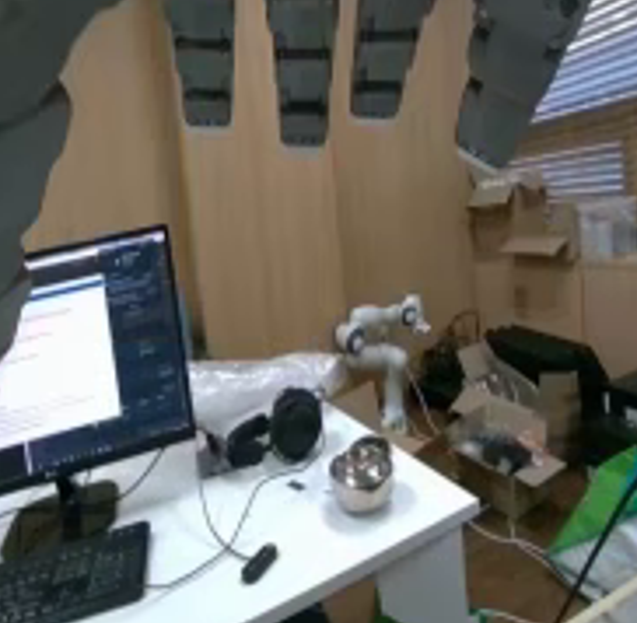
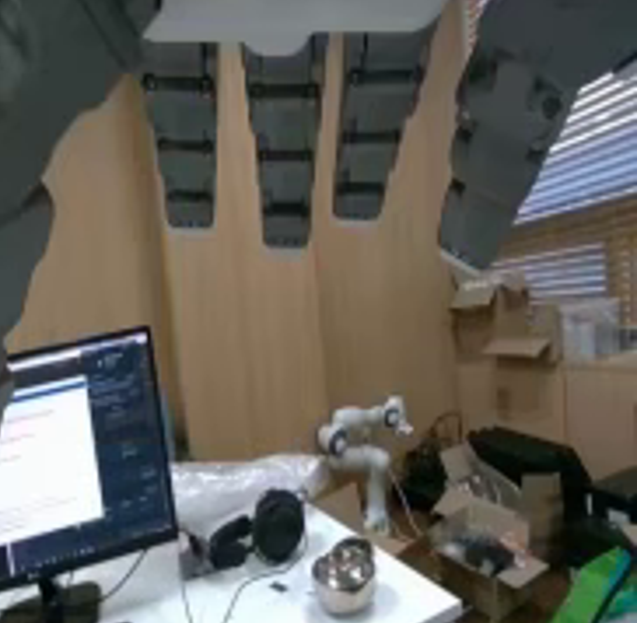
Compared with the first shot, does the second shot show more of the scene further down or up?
Up.
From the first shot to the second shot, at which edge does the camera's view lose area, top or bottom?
Bottom.
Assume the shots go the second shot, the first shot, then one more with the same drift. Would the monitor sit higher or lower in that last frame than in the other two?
Higher.
